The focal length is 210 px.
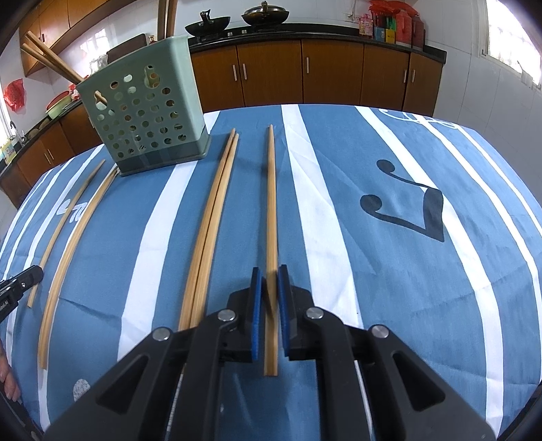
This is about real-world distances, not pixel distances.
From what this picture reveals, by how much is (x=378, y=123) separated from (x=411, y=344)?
299mm

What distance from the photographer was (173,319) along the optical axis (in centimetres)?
11.3

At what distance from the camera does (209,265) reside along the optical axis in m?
0.134

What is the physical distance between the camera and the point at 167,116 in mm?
180

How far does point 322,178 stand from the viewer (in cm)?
18.7

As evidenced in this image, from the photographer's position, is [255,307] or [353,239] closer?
[255,307]

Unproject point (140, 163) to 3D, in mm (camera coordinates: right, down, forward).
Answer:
(-159, -70, 217)

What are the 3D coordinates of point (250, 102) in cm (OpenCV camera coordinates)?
(-12.8, -74.1, 118.4)

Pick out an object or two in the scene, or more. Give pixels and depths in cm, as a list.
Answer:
- holder (146, 111): 16.9 cm

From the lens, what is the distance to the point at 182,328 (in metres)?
0.105

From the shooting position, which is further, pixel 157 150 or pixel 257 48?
pixel 257 48

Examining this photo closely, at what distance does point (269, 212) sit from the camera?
161mm

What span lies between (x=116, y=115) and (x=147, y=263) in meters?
0.165

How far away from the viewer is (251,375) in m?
0.091

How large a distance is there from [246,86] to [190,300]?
51.49 inches

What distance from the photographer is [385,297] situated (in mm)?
112

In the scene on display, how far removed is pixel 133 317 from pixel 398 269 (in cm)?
18.5

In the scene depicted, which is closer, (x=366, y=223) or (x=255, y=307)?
(x=255, y=307)
